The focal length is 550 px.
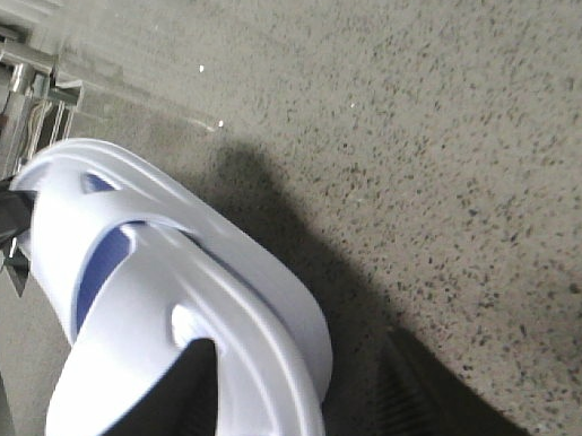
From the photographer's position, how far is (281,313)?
21.7 cm

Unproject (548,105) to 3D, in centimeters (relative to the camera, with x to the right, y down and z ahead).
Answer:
(9.1, -4.0, 19.6)

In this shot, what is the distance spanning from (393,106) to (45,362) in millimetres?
552

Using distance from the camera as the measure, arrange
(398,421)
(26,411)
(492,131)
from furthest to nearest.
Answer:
(26,411) → (492,131) → (398,421)

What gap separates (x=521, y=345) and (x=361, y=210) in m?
0.102

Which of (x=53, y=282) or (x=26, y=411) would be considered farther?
(x=26, y=411)

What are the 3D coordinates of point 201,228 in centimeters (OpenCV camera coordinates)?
(-3.9, 0.5, 24.4)

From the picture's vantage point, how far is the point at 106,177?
29.6 centimetres

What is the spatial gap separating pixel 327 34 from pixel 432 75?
9.9 centimetres

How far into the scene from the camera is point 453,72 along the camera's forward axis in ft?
0.778

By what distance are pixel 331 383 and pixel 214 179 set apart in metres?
0.198

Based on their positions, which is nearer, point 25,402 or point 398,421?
point 398,421

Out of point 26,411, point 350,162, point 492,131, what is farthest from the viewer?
point 26,411

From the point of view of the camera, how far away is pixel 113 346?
9.19 inches

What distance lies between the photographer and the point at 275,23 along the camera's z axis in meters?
0.384

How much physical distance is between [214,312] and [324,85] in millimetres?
161

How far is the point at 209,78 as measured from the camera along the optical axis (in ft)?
1.495

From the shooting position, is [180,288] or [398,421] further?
[180,288]

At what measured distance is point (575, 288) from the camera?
173mm

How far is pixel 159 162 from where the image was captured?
0.502 meters

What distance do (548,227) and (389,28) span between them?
0.464ft

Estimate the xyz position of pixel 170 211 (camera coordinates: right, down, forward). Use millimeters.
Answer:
(-55, -3, 254)

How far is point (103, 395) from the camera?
0.761 feet
